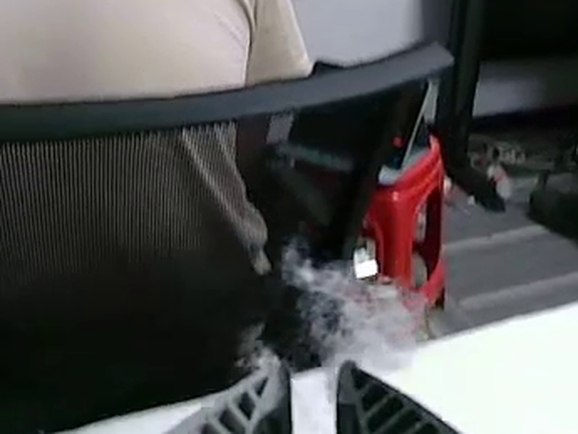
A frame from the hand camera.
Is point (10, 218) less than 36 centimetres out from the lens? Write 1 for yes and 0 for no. 0
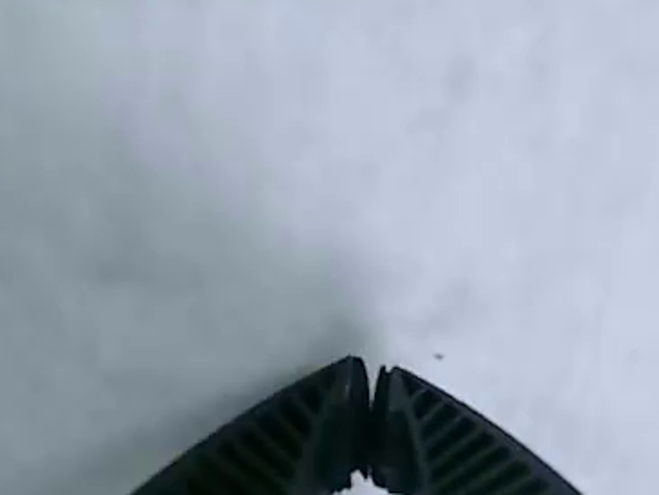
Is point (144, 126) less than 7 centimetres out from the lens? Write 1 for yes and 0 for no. 0
